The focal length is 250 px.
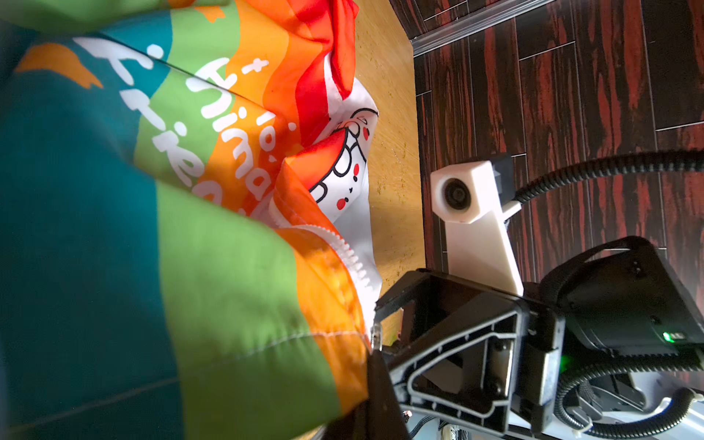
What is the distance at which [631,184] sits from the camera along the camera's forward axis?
52.4 cm

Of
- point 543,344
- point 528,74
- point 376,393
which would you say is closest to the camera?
point 376,393

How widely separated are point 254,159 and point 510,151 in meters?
0.65

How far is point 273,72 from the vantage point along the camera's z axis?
0.644ft

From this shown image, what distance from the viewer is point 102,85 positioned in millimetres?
119

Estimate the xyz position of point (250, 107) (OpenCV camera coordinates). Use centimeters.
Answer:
(-8.5, -8.3, 18.7)

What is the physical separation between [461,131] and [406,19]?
31.4 centimetres

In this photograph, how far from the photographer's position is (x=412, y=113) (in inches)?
26.46

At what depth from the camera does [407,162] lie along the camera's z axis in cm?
60.5

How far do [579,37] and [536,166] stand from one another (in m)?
0.28

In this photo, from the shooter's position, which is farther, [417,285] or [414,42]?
[414,42]

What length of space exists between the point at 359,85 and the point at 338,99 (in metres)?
0.03

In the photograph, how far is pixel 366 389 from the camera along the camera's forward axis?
0.07 m

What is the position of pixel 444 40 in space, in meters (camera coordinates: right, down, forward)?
(0.233, -0.492, 0.707)

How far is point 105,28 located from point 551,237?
2.474 feet

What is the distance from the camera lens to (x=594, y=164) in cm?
13.0

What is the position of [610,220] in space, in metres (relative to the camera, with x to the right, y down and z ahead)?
(0.541, -0.010, 0.541)

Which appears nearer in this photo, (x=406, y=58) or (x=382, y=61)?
(x=382, y=61)

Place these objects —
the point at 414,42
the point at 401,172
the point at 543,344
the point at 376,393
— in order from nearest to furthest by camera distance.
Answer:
the point at 376,393
the point at 543,344
the point at 401,172
the point at 414,42

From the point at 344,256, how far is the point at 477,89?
0.75 m

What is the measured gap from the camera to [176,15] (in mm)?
133

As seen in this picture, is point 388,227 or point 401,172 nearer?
point 388,227

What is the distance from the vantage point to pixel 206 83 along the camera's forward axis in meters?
0.16
